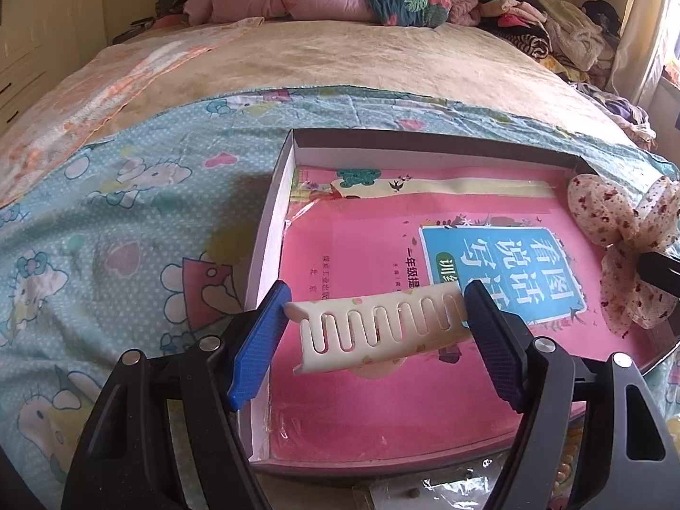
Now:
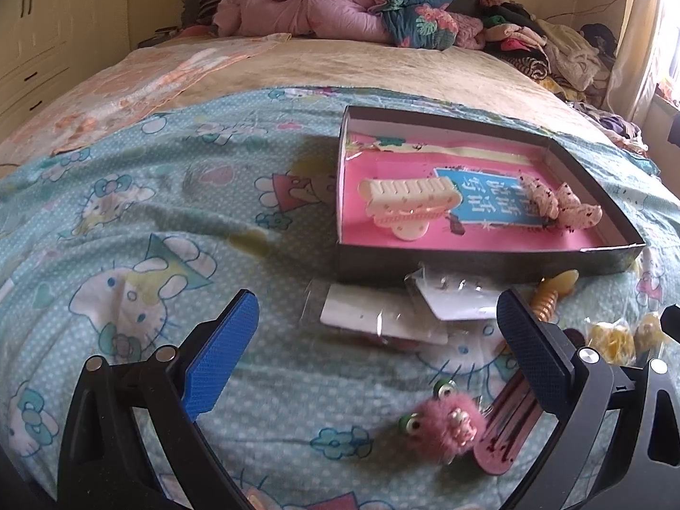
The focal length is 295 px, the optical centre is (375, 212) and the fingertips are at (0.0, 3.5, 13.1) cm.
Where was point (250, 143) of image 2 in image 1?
[161, 203]
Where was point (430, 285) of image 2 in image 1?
[391, 493]
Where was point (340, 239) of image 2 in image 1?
[254, 454]
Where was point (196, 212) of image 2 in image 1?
[92, 334]
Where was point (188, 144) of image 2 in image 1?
[94, 207]
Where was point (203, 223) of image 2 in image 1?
[100, 355]
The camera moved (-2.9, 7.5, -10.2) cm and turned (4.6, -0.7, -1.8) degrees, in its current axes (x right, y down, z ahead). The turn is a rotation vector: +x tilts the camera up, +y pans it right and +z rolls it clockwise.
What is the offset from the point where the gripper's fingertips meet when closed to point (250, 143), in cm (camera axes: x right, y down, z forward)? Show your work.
In image 1: (161, 203)
Lens distortion: too large to triangulate
Estimated depth ≈ 28.8 cm
Right of the camera ≈ -13.3 cm
Down from the camera ≈ -7.3 cm
Offset = (right, down, depth) - fingertips = (-13.3, -7.3, 28.8) - (0.0, 3.5, 13.1) = (-13.3, -10.8, 15.7) cm
Between the fingers? no
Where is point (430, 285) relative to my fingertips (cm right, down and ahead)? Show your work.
In image 1: (391, 493)
Lens distortion: too large to triangulate
Estimated depth ≈ 16.4 cm
Right of the camera ≈ 3.2 cm
Down from the camera ≈ 4.2 cm
Offset = (right, down, depth) - fingertips = (3.2, 4.2, 16.4) - (0.0, 3.5, 13.1) = (3.2, 0.7, 3.3) cm
Between the fingers? no
